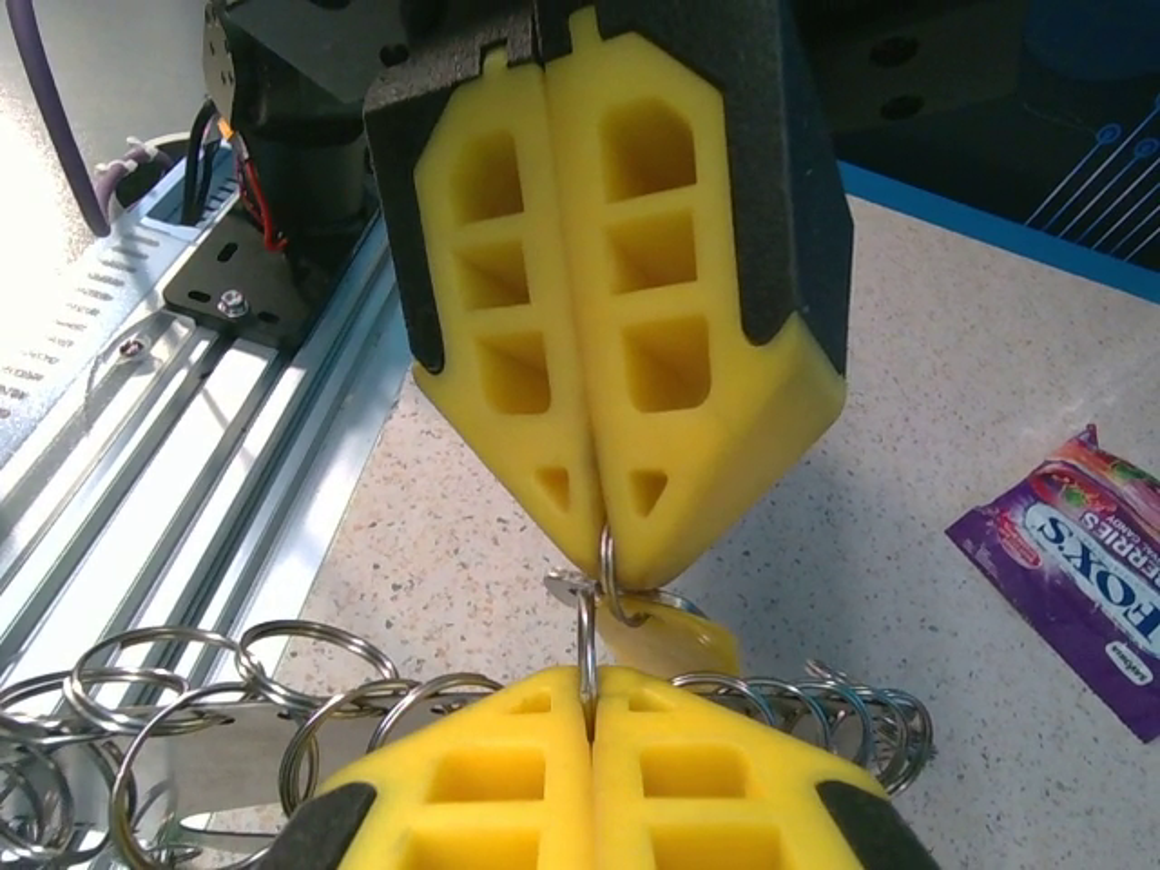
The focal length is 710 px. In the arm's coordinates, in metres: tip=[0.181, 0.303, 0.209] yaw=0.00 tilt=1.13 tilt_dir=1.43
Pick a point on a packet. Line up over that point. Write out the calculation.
Packet: at (1070, 542)
Where the gripper would land: below the picture
Offset right in the picture ≈ 0.323 m
Offset up in the picture ≈ 0.161 m
Picture right, in the arm's axes = (cos(yaw), sin(yaw)) = (cos(0.00), sin(0.00)) = (1.000, 0.000)
Picture up, in the arm's axes = (-sin(yaw), cos(yaw)) = (0.000, 1.000)
Move = offset right × picture right + offset up × picture up = 0.323 × (1.000, 0.000) + 0.161 × (0.000, 1.000) = (0.323, 0.161) m
New position = tip + move = (0.181, 0.303) + (0.323, 0.161) = (0.504, 0.464) m
Length of the move = √(0.323² + 0.161²) = 0.361 m
Lined up to begin with (within 0.02 m)? 0.361 ≥ 0.02, so no
